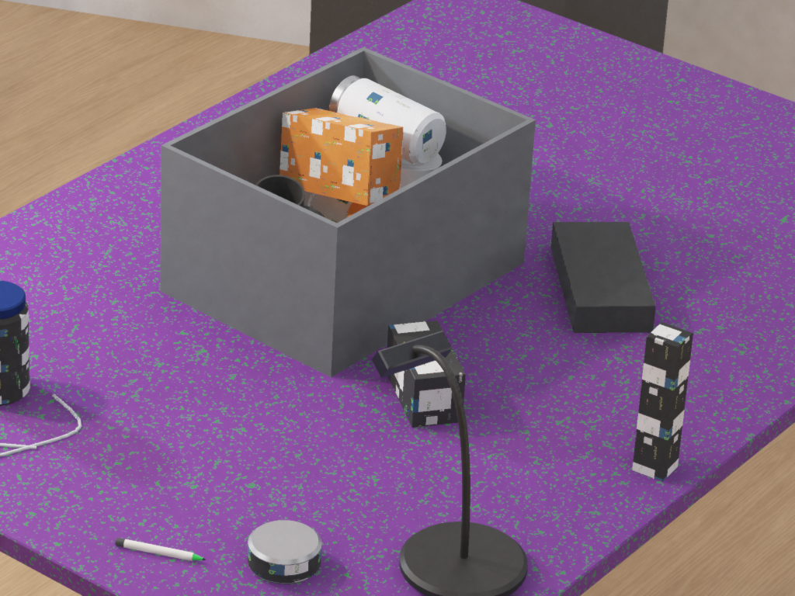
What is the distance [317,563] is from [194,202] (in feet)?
2.022

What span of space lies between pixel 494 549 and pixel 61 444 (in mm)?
561

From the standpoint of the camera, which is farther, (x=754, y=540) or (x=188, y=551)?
(x=754, y=540)

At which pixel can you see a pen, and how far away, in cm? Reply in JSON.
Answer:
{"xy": [157, 549], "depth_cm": 345.3}

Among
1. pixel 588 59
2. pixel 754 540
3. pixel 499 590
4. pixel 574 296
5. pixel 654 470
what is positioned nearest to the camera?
pixel 499 590

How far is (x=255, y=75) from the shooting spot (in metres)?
6.402

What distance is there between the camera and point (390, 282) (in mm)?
3823

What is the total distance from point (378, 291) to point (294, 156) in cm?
27.6

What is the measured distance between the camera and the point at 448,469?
3.635 meters

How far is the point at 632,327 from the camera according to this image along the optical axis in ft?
12.861

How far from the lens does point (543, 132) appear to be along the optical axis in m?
4.390

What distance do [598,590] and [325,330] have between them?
1277 mm

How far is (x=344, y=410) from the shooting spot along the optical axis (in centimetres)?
373.5

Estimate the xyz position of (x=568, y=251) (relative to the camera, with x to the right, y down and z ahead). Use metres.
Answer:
(0.230, -0.063, 4.016)

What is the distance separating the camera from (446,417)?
3.714m

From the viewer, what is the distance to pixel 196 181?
3.824 metres

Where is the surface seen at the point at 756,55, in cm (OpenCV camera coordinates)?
(75.7, -51.1, 629.7)

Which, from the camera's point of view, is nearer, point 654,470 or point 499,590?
point 499,590
